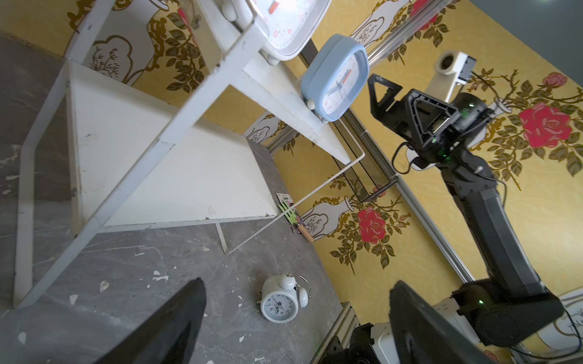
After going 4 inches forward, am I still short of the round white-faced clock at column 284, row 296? Yes
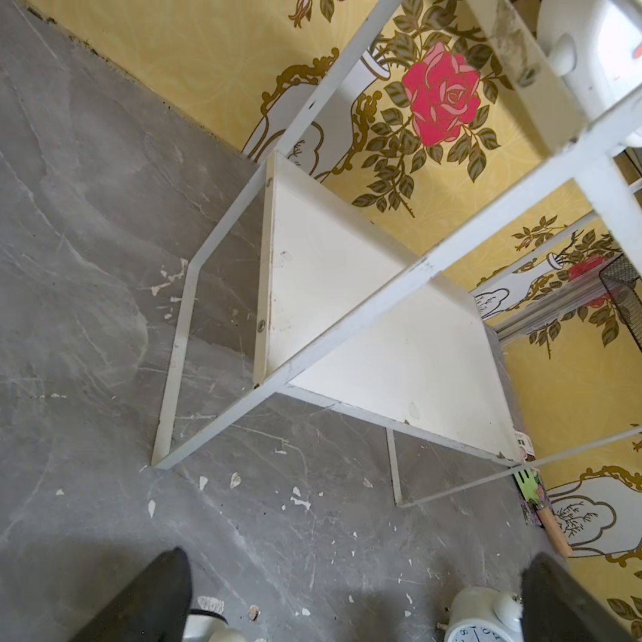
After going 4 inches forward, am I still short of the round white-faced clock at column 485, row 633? Yes
